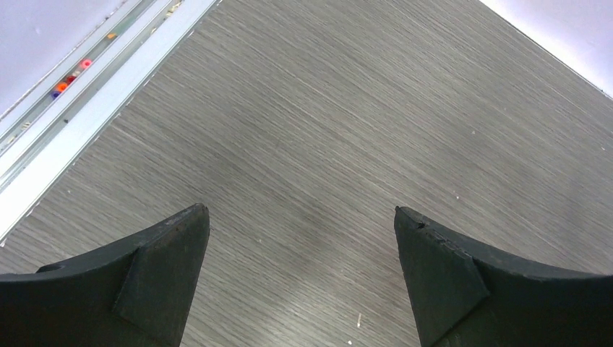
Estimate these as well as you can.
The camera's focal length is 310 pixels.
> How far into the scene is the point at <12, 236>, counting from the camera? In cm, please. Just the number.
20.5
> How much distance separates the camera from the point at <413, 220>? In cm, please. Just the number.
12.4
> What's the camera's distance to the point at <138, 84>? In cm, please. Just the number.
24.9
